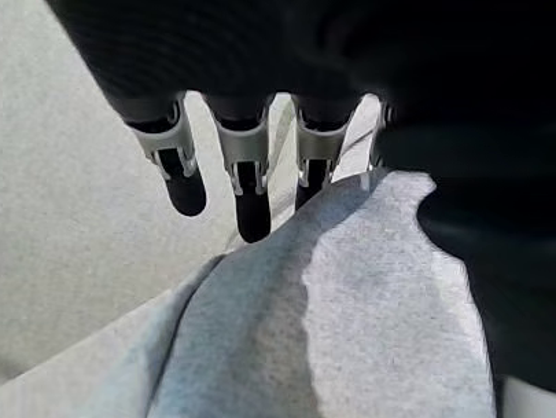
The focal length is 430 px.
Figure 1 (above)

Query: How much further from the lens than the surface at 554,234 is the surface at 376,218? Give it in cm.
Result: Estimated 7.6 cm.
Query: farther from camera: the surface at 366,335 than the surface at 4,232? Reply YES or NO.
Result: NO
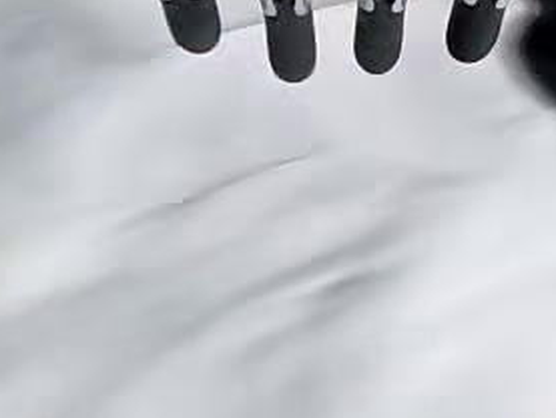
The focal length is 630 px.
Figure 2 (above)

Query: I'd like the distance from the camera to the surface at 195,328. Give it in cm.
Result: I'd estimate 31.4 cm.
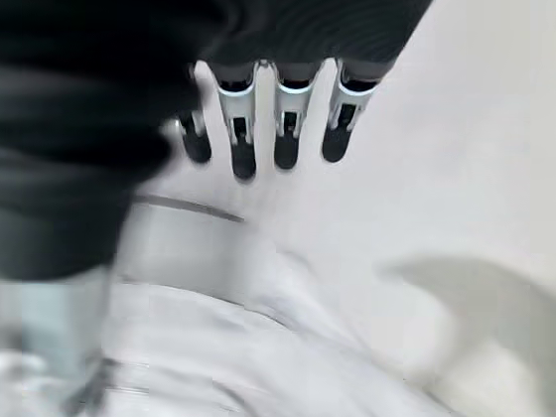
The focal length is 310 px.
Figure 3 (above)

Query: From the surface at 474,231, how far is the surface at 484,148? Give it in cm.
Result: About 9.1 cm, straight-line.
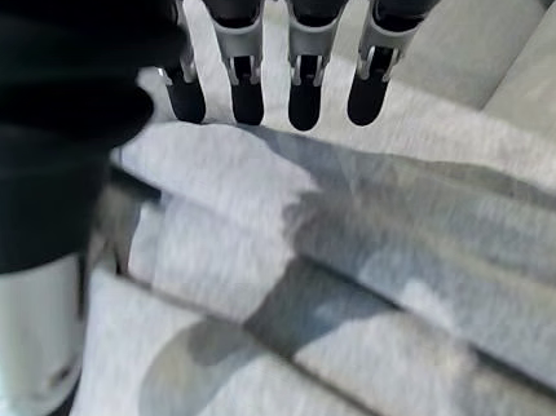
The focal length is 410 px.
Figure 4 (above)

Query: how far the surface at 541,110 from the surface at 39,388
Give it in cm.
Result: They're about 37.6 cm apart.
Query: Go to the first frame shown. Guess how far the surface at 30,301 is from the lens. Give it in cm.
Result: Approximately 22.3 cm.
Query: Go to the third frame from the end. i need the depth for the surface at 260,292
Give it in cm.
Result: Approximately 32.4 cm.
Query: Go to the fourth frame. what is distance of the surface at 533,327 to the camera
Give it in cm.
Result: I'd estimate 12.1 cm.
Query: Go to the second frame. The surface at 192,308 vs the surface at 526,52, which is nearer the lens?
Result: That's the surface at 526,52.
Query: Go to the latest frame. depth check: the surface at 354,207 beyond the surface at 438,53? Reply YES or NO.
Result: NO
